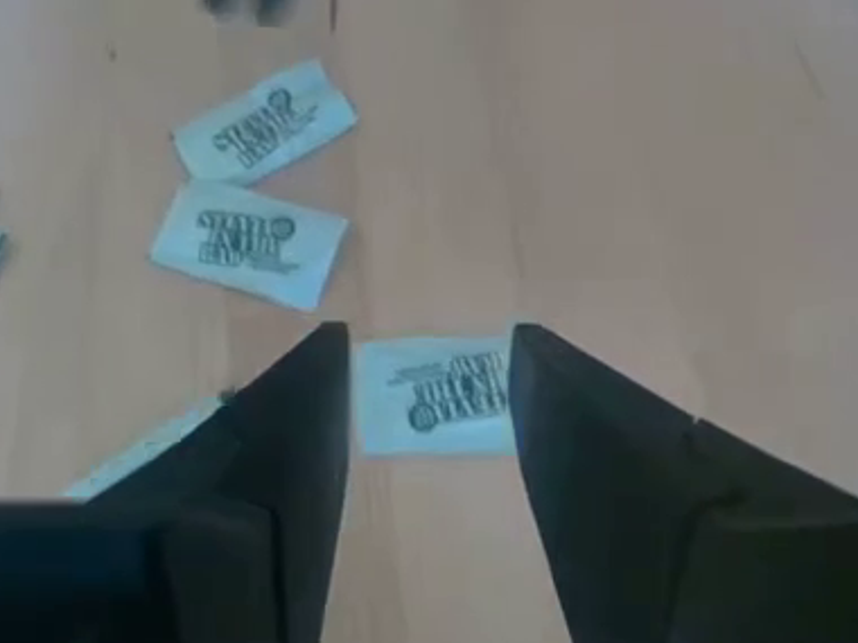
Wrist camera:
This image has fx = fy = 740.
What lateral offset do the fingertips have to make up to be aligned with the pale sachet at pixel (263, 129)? 4.4 cm left
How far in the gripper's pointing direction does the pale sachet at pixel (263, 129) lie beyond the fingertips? about 16.9 cm
